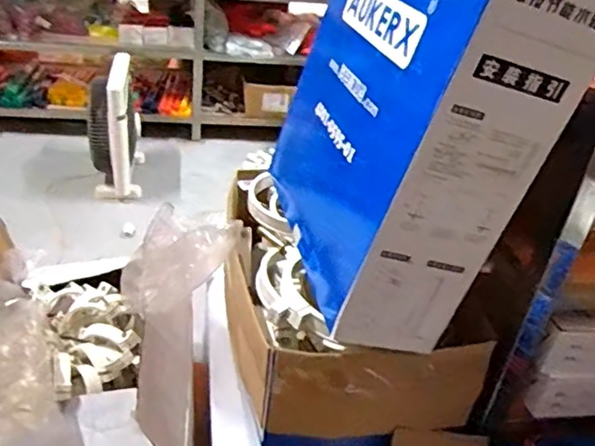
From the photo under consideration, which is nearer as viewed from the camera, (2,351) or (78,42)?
(2,351)

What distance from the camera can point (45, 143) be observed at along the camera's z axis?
1.883 metres

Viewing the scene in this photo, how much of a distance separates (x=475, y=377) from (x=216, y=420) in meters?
0.359

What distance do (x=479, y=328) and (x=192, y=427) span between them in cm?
39.5

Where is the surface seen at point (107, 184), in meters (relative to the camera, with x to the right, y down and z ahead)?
(-0.577, -0.116, 1.758)

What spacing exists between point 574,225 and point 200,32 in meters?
1.542

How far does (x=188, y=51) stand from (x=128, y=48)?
8.04 inches

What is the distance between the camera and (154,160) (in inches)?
77.20

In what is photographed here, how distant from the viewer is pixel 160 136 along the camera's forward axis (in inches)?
82.56

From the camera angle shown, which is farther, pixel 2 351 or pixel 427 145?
pixel 2 351

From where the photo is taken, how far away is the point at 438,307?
654mm

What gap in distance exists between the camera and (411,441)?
2.490ft

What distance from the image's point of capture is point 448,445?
2.548ft

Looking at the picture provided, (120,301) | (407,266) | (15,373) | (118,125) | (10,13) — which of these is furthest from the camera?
(10,13)

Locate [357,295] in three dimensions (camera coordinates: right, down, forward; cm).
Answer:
(6.2, 7.5, 61.9)

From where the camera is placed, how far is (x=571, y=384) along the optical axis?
0.759m

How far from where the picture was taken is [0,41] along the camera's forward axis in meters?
1.840

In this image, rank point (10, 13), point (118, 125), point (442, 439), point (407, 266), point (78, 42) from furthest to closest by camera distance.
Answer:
point (78, 42) → point (10, 13) → point (118, 125) → point (442, 439) → point (407, 266)

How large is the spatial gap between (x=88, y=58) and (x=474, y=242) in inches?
77.86

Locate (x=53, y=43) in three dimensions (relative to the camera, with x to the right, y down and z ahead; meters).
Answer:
(-0.830, -0.613, 1.959)

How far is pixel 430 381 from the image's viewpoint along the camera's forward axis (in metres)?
0.718

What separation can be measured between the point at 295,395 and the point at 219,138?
1569 millimetres

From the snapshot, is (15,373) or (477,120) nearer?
(477,120)
